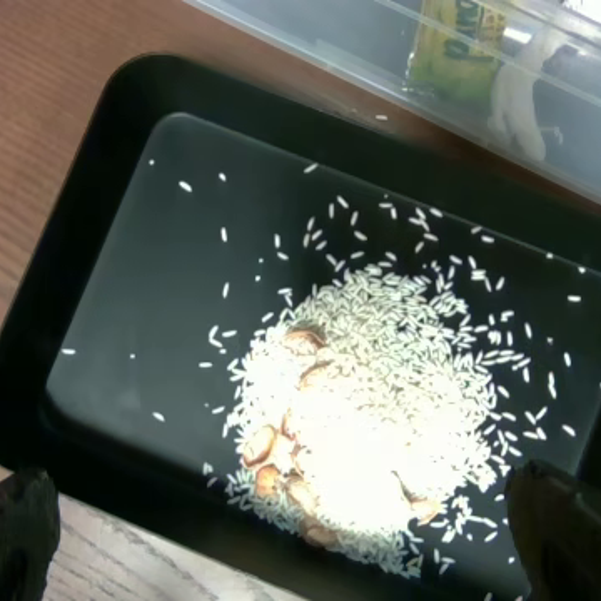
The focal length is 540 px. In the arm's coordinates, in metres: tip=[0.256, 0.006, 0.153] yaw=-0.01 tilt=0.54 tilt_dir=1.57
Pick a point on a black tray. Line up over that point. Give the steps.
Black tray: at (186, 126)
Going straight down, the gripper lands at: (276, 403)
Error right in the image ≈ -0.045 m
Error up in the image ≈ 0.134 m
Image right, in the arm's axes = (cos(yaw), sin(yaw)) = (cos(-0.01), sin(-0.01)) = (1.000, -0.010)
Image up, in the arm's axes = (-sin(yaw), cos(yaw)) = (0.010, 1.000)
Move = error right × image right + error up × image up = -0.045 × (1.000, -0.010) + 0.134 × (0.010, 1.000) = (-0.044, 0.134) m
Target = tip + move = (0.256, 0.006) + (-0.044, 0.134) = (0.212, 0.140) m
Distance to move = √((-0.044)² + 0.134²) = 0.141 m
Lined up before the move (within 0.02 m)? 0.141 ≥ 0.02, so no
